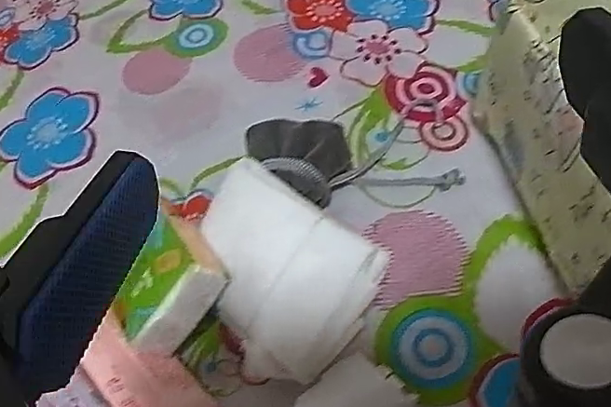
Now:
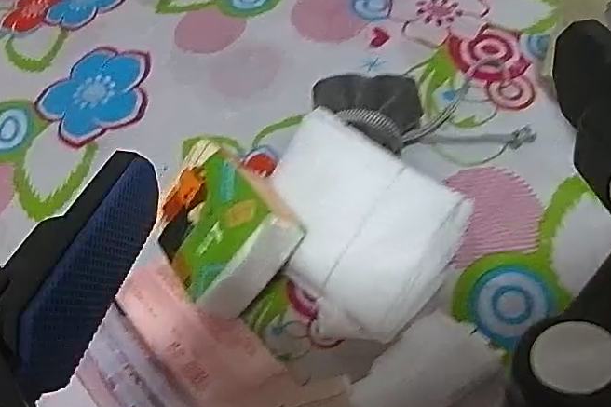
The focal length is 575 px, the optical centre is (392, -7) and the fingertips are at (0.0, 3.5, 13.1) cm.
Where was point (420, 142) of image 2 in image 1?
[351, 185]
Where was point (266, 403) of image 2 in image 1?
out of view
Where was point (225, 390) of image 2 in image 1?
out of view
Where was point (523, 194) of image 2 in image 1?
[449, 237]
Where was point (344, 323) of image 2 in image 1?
[268, 364]
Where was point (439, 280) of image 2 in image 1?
[357, 325]
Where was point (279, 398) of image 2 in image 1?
out of view
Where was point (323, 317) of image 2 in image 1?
[250, 357]
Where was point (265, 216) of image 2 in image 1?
[189, 264]
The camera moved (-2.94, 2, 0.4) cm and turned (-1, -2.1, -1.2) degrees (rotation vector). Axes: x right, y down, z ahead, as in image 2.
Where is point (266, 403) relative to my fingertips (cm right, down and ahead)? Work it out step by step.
Same point in image 1: out of view, so can't triangulate
Depth by eye ≈ 18.0 cm
Right of the camera ≈ -4.9 cm
Down from the camera ≈ 16.2 cm
Offset = (right, down, depth) − fingertips = (-4.9, 16.2, 18.0) − (0.0, 3.5, 13.1) = (-4.9, 12.7, 4.9) cm
Is that point where the fingertips would close? no
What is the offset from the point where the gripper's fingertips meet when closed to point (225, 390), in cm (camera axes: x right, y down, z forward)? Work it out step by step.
Same point in image 1: out of view, so can't triangulate
Depth by eye ≈ 17.8 cm
Right of the camera ≈ -6.5 cm
Down from the camera ≈ 15.5 cm
Offset = (right, down, depth) − fingertips = (-6.5, 15.5, 17.8) − (0.0, 3.5, 13.1) = (-6.5, 12.0, 4.7) cm
Is that point where the fingertips would close? no
